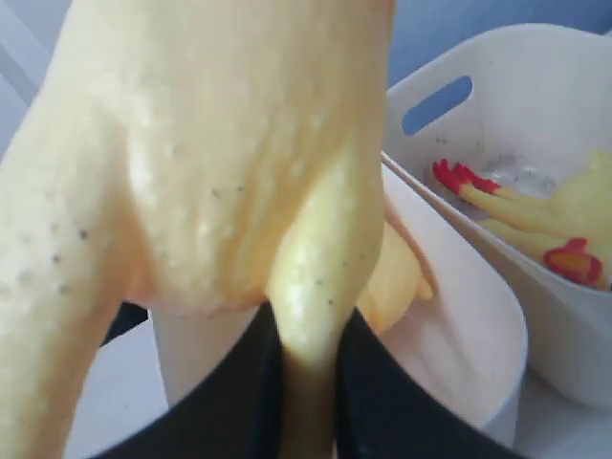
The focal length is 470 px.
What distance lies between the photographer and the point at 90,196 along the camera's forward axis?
0.089 m

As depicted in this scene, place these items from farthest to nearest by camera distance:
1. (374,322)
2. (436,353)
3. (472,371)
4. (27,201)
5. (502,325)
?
1. (436,353)
2. (472,371)
3. (374,322)
4. (502,325)
5. (27,201)

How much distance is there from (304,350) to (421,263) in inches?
9.10

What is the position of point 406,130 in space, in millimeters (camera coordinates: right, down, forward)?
(89, -68, 412)

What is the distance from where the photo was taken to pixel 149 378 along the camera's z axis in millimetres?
440

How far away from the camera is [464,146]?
0.445 metres

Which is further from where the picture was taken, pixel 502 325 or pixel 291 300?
pixel 502 325

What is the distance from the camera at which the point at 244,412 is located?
0.070 metres

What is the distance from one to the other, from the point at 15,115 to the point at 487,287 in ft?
1.563

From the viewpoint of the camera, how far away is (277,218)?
0.318 ft

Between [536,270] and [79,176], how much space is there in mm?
221

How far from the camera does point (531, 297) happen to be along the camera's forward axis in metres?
0.258

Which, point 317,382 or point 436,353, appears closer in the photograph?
point 317,382

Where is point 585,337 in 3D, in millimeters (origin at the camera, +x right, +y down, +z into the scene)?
(148, 68, 250)

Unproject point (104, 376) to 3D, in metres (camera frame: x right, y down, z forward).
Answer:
(-0.193, 0.162, 0.459)

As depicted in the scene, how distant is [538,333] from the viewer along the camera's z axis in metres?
0.281

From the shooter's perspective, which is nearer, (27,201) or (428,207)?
(27,201)

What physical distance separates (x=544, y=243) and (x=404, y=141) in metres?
0.149

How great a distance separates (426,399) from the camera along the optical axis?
0.247 ft

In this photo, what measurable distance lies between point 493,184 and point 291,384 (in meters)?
0.390

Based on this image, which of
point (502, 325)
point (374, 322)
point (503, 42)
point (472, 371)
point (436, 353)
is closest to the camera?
point (502, 325)

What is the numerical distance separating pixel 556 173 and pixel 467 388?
0.226m

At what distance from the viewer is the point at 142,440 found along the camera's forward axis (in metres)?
0.061
